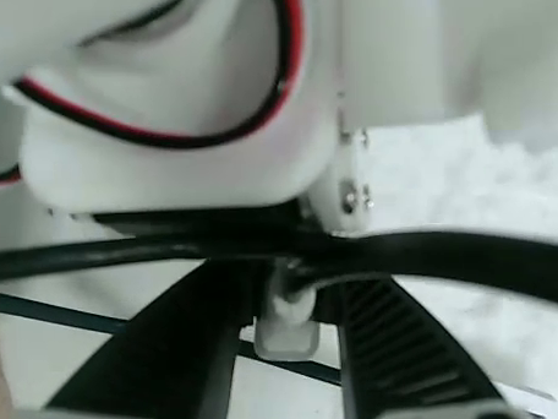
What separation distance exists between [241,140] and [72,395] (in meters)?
0.05

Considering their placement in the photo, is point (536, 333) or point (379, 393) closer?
point (379, 393)

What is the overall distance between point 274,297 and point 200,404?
0.04m

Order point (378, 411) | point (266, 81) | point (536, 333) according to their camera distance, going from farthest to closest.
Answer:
1. point (536, 333)
2. point (378, 411)
3. point (266, 81)

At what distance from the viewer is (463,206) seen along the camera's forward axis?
22.8 centimetres

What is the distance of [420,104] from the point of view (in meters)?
0.06

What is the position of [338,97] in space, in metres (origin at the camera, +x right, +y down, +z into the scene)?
(0.007, -0.013, 0.063)

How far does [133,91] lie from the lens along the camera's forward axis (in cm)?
6.4

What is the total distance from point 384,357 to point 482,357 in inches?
4.96

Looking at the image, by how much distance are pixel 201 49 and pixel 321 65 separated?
0.044ft

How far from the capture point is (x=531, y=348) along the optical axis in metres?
0.21

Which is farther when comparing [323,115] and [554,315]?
[554,315]

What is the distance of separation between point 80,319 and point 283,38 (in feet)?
0.51

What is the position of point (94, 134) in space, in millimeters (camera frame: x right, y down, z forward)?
(-22, -9, 66)

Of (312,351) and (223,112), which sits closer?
(223,112)

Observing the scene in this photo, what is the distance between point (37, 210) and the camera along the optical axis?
204 mm

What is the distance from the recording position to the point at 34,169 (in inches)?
2.77

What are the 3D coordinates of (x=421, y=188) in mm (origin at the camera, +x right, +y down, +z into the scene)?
(59, -9, 229)

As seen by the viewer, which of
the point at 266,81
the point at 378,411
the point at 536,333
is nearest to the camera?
the point at 266,81

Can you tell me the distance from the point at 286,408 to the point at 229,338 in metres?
0.09

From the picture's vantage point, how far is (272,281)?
12.1cm

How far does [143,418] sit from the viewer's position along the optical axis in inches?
3.20

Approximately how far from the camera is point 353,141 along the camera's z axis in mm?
69
